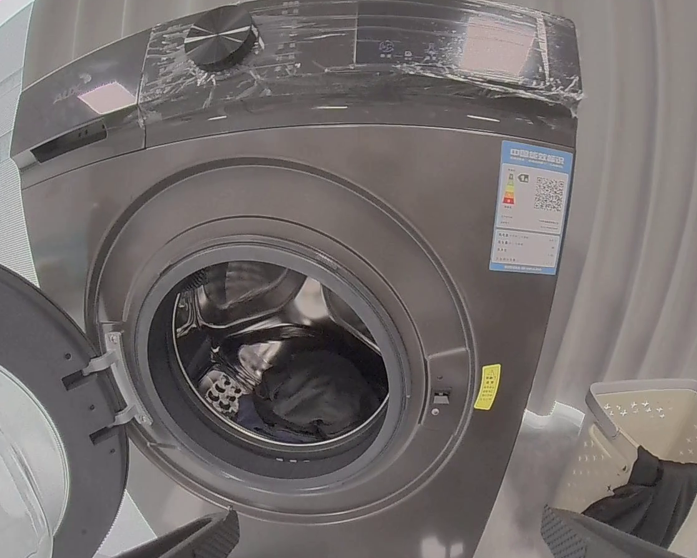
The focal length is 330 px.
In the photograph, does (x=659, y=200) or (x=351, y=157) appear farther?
(x=659, y=200)

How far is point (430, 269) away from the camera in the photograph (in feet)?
0.916

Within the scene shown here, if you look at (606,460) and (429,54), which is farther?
(606,460)

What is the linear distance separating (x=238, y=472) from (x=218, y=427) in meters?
0.078

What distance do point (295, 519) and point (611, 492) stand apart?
52.5 centimetres

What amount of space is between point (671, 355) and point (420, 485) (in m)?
1.176

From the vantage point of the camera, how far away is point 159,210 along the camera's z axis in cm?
29.4

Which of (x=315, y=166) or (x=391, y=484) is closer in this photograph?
(x=315, y=166)

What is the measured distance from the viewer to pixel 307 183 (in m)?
0.273

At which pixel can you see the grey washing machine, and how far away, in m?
(334, 185), 0.271 m

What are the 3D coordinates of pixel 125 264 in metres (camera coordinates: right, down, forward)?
(-0.235, -0.025, 0.314)

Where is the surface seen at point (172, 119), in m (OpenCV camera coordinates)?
(-0.154, -0.144, 0.262)

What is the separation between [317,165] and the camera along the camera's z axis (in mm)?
266

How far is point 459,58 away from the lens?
225mm

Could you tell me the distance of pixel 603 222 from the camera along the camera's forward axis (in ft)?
2.371

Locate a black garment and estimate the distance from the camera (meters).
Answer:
[654, 497], 0.260 meters

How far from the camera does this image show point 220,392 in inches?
24.05

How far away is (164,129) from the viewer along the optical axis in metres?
0.266

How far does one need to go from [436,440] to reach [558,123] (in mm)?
339
